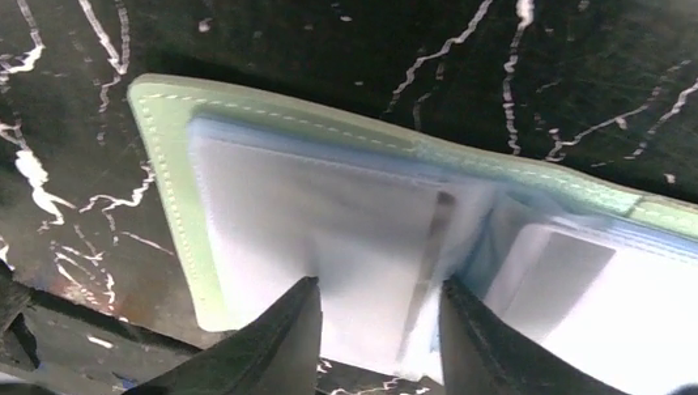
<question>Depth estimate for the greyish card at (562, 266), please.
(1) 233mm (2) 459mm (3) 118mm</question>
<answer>(3)</answer>
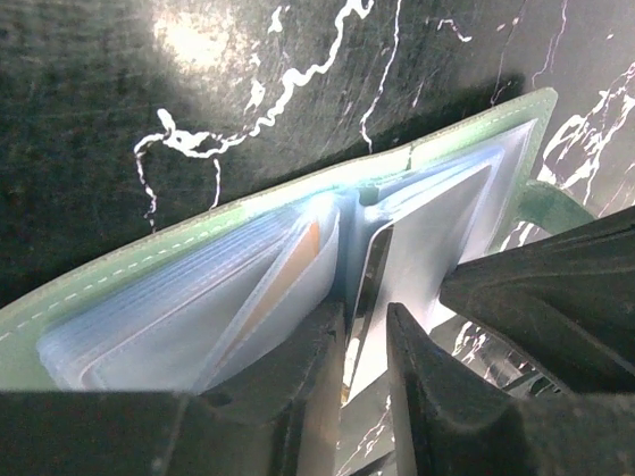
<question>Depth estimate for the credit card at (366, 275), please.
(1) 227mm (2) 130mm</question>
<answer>(2)</answer>
